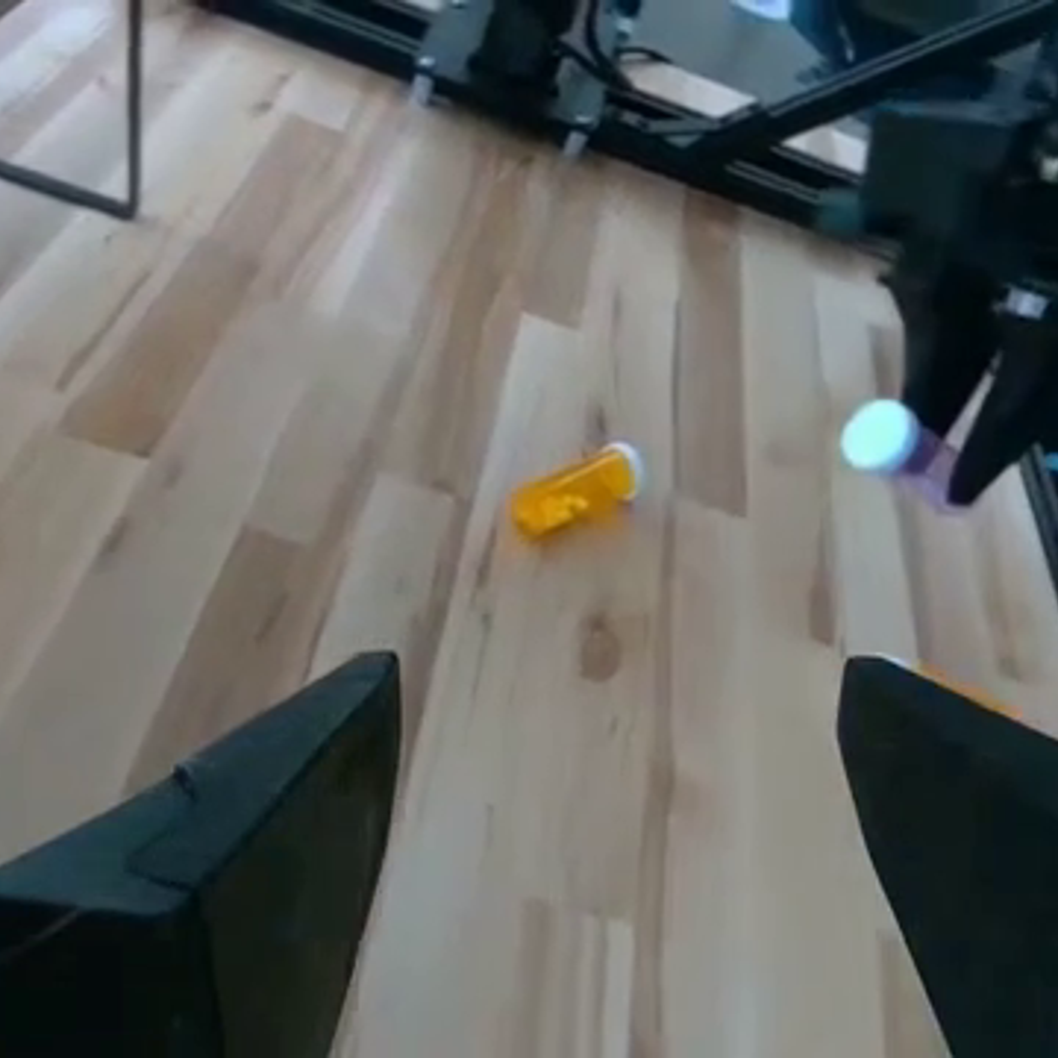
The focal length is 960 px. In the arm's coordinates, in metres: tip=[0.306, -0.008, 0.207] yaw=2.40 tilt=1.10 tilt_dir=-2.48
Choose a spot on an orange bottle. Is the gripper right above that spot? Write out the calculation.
Orange bottle: at (589, 486)
Where the gripper would land: below the picture
Offset right in the picture ≈ 0.071 m
Offset up in the picture ≈ 0.245 m
Picture right, in the arm's axes = (cos(yaw), sin(yaw)) = (cos(2.40), sin(2.40)) = (-0.737, 0.675)
Picture up, in the arm's axes = (-sin(yaw), cos(yaw)) = (-0.675, -0.737)
Move = offset right * picture right + offset up * picture up = 0.071 * (-0.737, 0.675) + 0.245 * (-0.675, -0.737) = (-0.218, -0.133) m
New position = tip + move = (0.306, -0.008) + (-0.218, -0.133) = (0.088, -0.141) m
Distance to move = sqrt((-0.218)^2 + (-0.133)^2) = 0.255 m
Lined up (within 0.02 m)? 0.255 >= 0.02, so no
